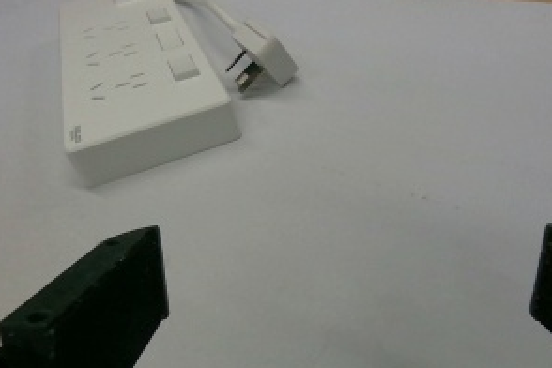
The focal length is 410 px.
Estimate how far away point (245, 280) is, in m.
0.167
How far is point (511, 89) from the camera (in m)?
0.242
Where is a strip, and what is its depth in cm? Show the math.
Location: (141, 77)
Opposite edges: (62, 101), (267, 32)
Size in the image = sqrt((267 - 62)^2 + (101 - 32)^2) = 216 px
Actual size ≈ 12.3 cm
Distance = focal length * actual size / size in the image = 410 * 12.3 / 216 = 23.3 cm
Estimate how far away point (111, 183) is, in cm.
21.4
